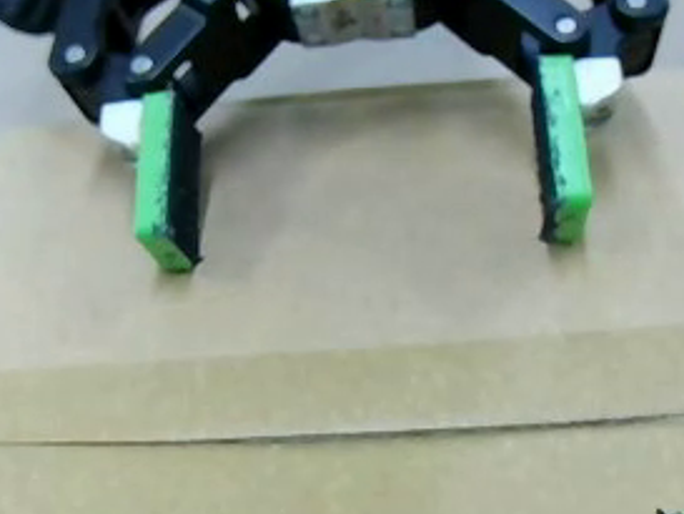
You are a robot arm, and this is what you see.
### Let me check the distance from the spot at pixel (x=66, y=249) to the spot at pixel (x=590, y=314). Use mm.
131 millimetres.

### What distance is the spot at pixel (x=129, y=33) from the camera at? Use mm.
234 millimetres.

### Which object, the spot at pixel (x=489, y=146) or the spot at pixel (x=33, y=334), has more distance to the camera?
The spot at pixel (x=489, y=146).

